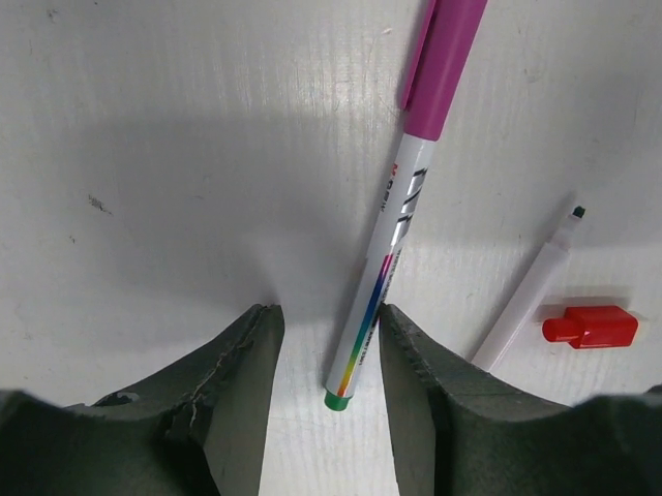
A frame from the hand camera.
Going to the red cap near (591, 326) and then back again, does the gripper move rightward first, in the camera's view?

yes

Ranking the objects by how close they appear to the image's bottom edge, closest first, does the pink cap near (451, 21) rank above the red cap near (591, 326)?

no

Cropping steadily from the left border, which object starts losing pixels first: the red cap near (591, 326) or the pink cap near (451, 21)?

the pink cap

